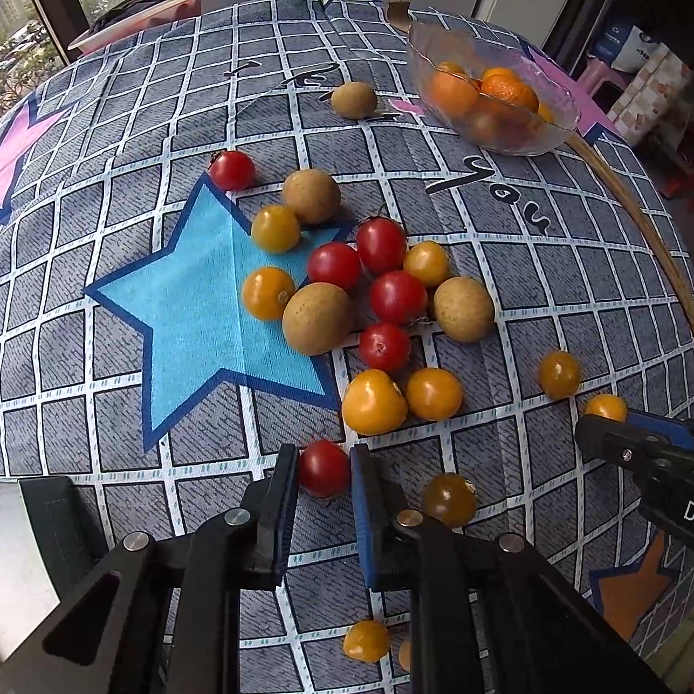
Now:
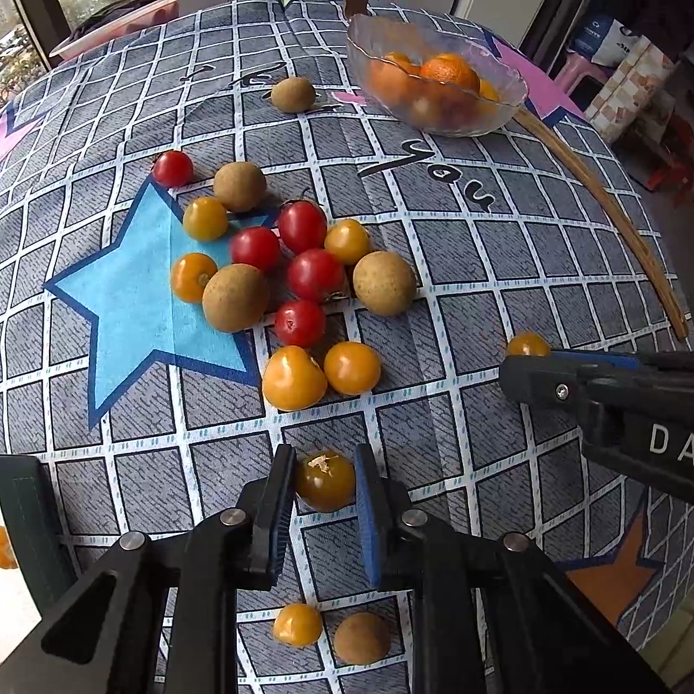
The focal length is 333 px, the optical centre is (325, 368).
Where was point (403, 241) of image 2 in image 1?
[474, 264]
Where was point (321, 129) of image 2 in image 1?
[385, 139]
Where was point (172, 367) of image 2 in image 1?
[243, 388]
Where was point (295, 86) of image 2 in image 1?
[359, 91]
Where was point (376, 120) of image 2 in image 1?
[437, 133]
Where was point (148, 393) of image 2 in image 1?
[215, 415]
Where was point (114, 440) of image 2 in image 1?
[175, 464]
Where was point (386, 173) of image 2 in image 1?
[453, 191]
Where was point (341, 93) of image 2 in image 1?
[397, 100]
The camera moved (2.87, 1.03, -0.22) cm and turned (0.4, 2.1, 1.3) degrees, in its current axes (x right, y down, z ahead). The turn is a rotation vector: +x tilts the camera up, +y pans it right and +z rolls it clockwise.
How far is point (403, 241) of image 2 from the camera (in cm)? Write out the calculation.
Match in image 1: (474, 264)
Lens distortion: too large to triangulate
Depth ≈ 15.3 cm
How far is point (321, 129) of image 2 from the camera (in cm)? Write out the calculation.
Match in image 1: (385, 139)
Lens distortion: too large to triangulate
Depth ≈ 16.3 cm
